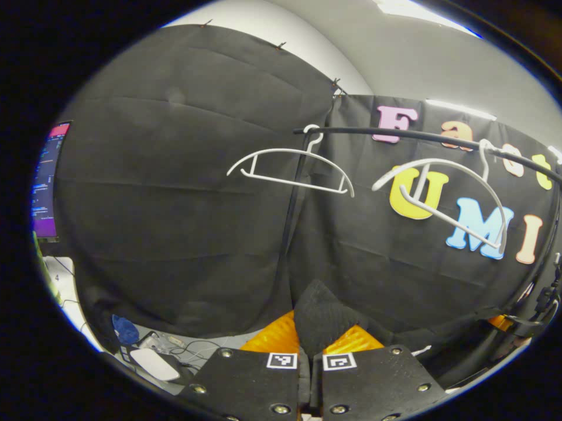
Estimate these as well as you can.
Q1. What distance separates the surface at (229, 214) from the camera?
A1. around 86.7 centimeters

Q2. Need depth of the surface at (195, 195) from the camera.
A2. around 73.0 centimeters

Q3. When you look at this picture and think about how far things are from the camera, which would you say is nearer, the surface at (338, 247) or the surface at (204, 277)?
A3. the surface at (204, 277)

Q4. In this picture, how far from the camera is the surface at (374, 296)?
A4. around 79.0 centimeters

